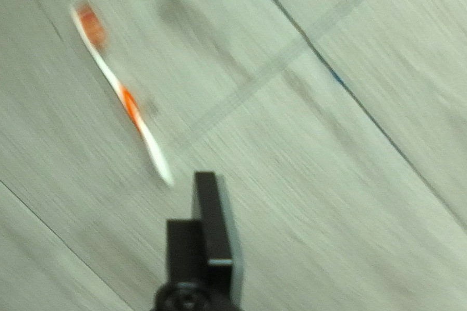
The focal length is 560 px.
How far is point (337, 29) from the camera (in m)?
0.399
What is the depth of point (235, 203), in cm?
49.4
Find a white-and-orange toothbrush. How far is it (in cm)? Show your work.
Location: (86, 21)
Edge pixels: (78, 5), (169, 186)
Size in the image = √((169 − 78)² + (186 − 5)²) = 203 px
Actual size ≈ 16.8 cm
Depth = focal length × actual size / size in the image = 560 × 16.8 / 203 = 46.3 cm
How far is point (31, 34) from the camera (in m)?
0.470
